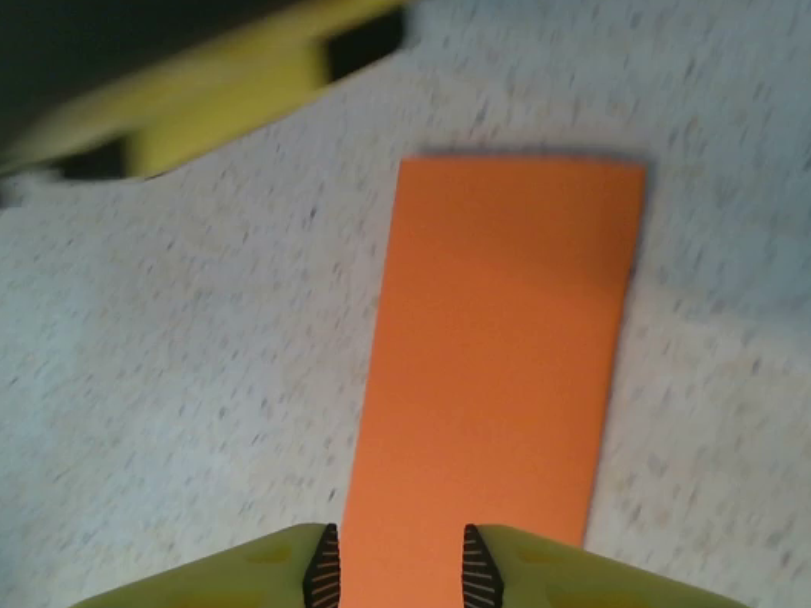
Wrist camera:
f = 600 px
How far do I shift left or right to line up with the paper located at <507, 386>? Answer: right: 4.0 cm
remaining gripper advance to the paper located at <507, 386>? Answer: 12.1 cm
